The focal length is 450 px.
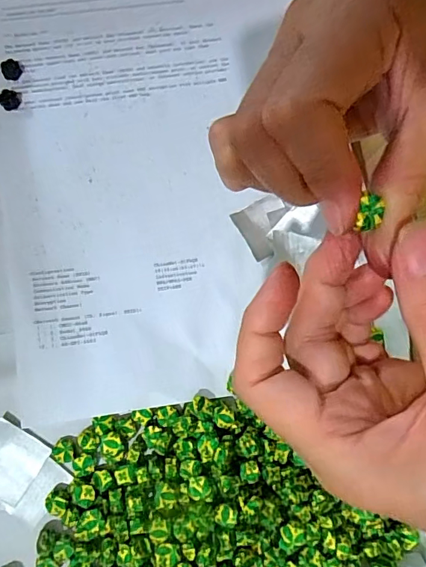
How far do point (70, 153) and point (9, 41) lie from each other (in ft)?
0.292

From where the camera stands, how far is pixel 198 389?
0.832ft

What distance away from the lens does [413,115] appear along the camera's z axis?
0.519ft

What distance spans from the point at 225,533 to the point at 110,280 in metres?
0.152

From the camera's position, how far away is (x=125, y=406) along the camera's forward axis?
0.792 feet

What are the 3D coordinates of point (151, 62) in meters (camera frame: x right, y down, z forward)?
(-0.042, -0.140, 0.304)

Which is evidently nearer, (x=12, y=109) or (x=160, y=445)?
(x=160, y=445)

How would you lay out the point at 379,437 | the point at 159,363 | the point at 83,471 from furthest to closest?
the point at 159,363 → the point at 83,471 → the point at 379,437

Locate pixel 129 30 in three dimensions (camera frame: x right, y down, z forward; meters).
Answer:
(-0.057, -0.162, 0.308)

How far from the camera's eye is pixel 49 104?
286mm

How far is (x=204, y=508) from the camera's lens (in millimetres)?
224

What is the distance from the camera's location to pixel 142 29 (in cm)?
30.8

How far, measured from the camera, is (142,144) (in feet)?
0.953

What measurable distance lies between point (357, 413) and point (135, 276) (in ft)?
0.528

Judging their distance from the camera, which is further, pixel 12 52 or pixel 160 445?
pixel 12 52

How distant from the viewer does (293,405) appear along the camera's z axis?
14.9cm

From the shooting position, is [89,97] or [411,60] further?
[89,97]

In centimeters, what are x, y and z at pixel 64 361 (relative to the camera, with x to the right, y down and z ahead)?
(-8.5, 4.5, 24.3)

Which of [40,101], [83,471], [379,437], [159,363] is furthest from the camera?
[40,101]

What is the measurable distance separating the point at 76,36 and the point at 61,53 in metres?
0.015

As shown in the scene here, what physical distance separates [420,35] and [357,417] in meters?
0.116

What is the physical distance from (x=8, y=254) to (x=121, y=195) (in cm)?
7.7

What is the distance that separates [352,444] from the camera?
139 mm
